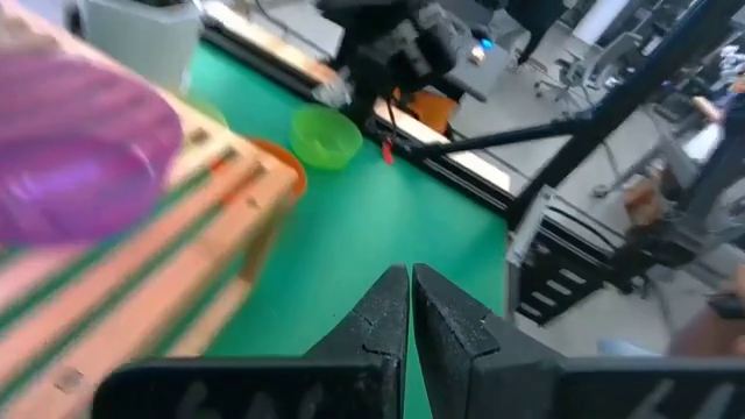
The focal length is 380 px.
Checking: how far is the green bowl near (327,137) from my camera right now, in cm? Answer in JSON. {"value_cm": 66.8}
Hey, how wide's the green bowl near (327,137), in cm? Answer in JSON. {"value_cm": 12.2}
